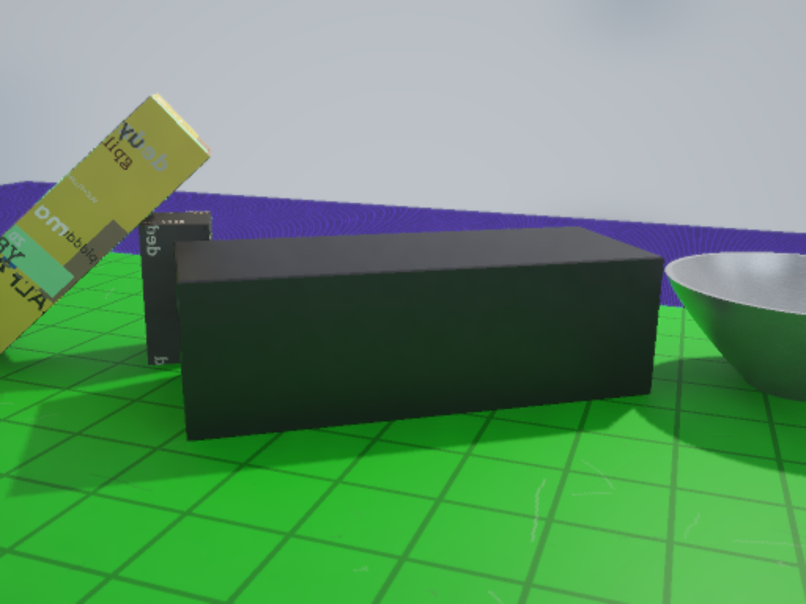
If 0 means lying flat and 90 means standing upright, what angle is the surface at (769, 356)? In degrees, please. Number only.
49

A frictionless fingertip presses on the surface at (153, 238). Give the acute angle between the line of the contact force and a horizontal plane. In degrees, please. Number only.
0

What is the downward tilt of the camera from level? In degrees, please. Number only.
15

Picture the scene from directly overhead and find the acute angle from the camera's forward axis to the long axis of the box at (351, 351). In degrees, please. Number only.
74

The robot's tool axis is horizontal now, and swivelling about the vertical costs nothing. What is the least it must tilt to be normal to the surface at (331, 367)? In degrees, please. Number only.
0

